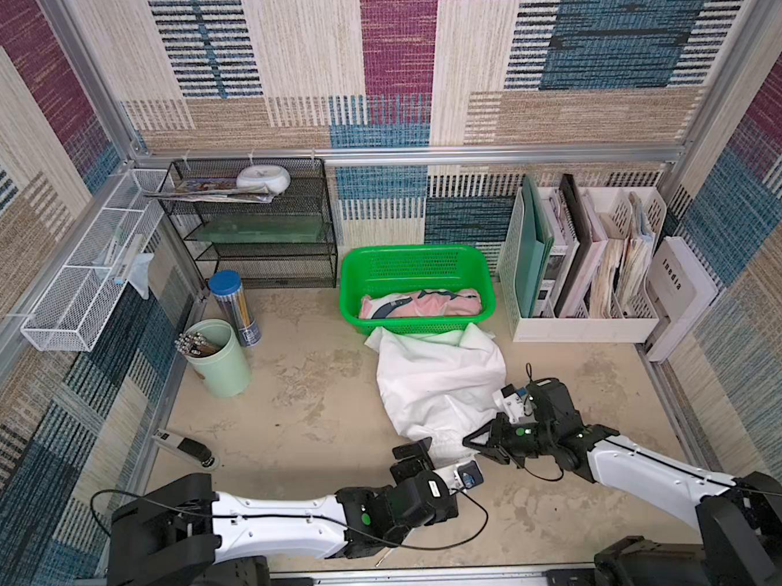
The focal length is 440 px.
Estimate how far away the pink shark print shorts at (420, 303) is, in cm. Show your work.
Endpoints: (360, 306), (480, 300)
Real span ≈ 29.6 cm
Apparent span = √((480 - 360)² + (306 - 300)²) = 120 px
Distance from the camera = focal length × real span / apparent span = 440 × 29.6 / 120 = 108.5 cm
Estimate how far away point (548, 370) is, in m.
1.055
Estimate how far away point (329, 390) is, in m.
1.018
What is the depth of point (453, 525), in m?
0.825
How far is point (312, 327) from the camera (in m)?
1.140
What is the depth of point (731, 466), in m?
0.874
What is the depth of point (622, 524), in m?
0.822
